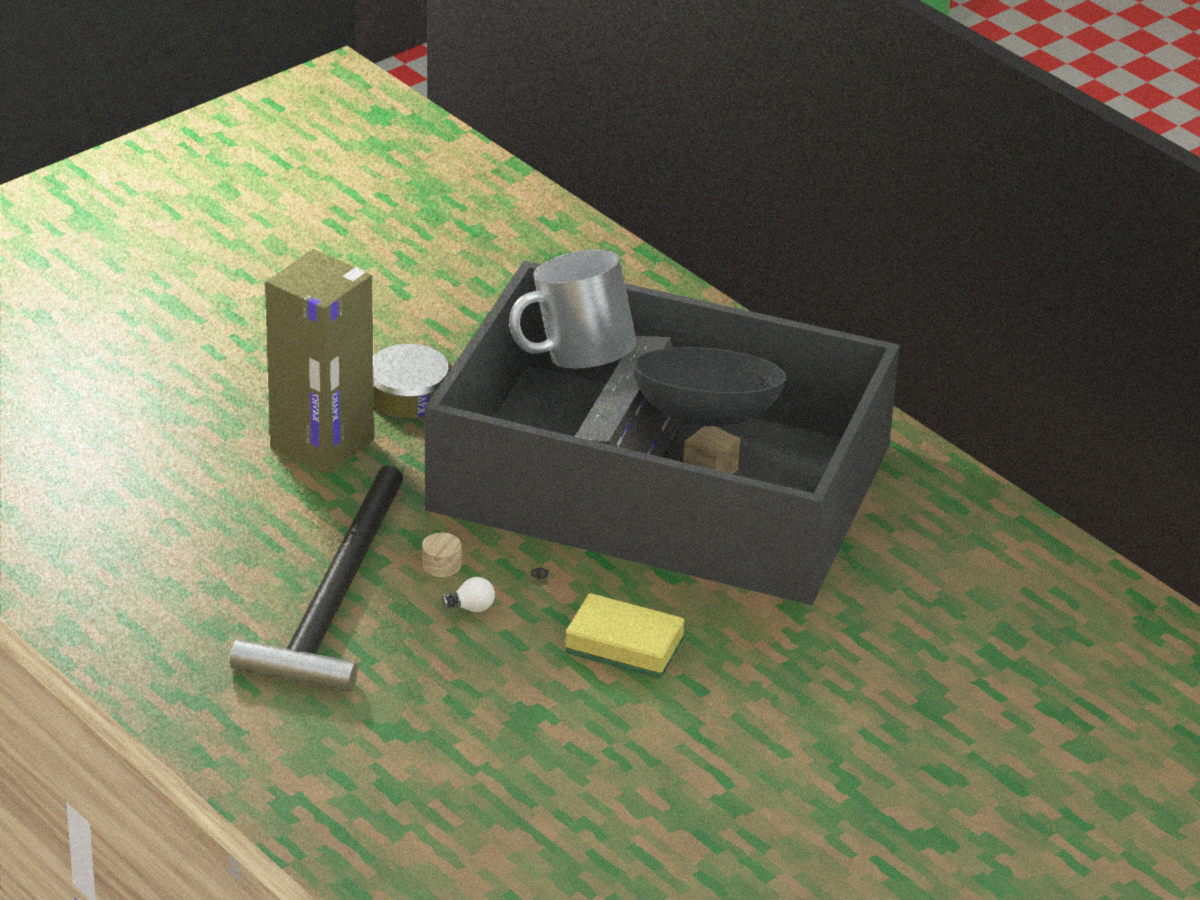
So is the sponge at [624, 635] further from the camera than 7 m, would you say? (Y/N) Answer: N.
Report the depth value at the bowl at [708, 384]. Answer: Around 3.41 m.
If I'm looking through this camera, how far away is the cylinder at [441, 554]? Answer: Around 3.28 m.
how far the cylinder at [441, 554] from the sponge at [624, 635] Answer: Around 0.20 m.
